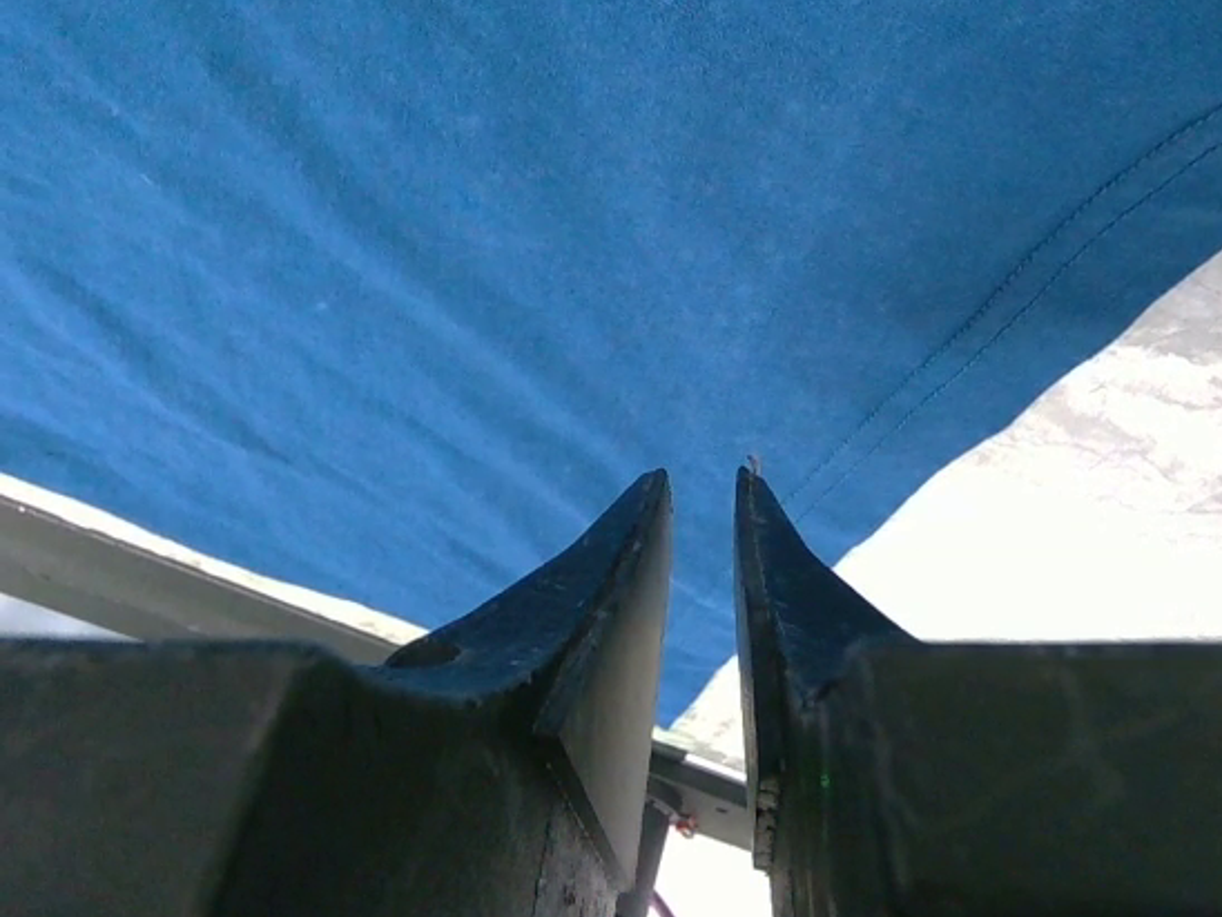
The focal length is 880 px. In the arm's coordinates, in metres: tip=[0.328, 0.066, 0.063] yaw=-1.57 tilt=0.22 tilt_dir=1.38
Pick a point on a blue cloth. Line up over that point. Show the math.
Blue cloth: at (453, 192)
Where the gripper would land: (759, 298)
Offset right in the picture: about -0.064 m
Offset up in the picture: about 0.017 m
Picture right, in the arm's axes = (cos(yaw), sin(yaw)) = (cos(-1.57), sin(-1.57)) = (0.001, -1.000)
Picture up, in the arm's axes = (-sin(yaw), cos(yaw)) = (1.000, 0.001)
Move = offset right * picture right + offset up * picture up = -0.064 * (0.001, -1.000) + 0.017 * (1.000, 0.001) = (0.017, 0.064) m
Goal = tip + move = (0.328, 0.066) + (0.017, 0.064) = (0.345, 0.130) m
Distance to move = sqrt(0.017^2 + 0.064^2) = 0.066 m
Lined up before the move (within 0.02 m)? 0.066 >= 0.02, so no
